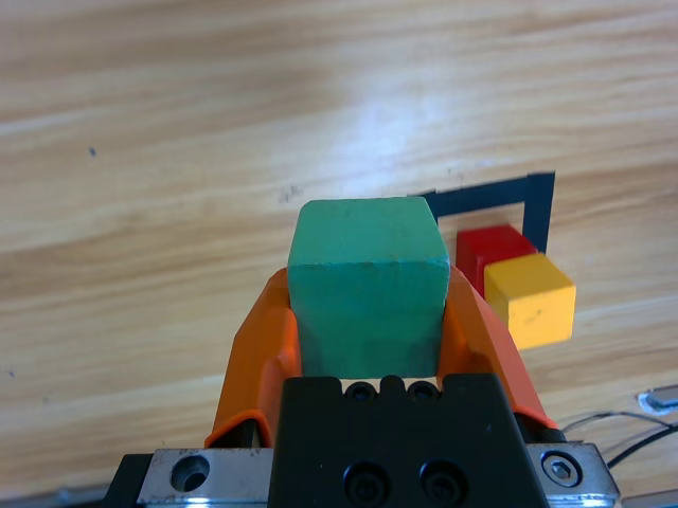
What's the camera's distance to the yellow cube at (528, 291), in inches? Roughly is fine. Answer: 9 inches
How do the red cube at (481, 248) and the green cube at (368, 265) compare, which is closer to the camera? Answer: The green cube
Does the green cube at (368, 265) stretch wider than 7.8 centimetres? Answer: No
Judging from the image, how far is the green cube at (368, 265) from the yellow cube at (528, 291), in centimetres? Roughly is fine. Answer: 17 centimetres
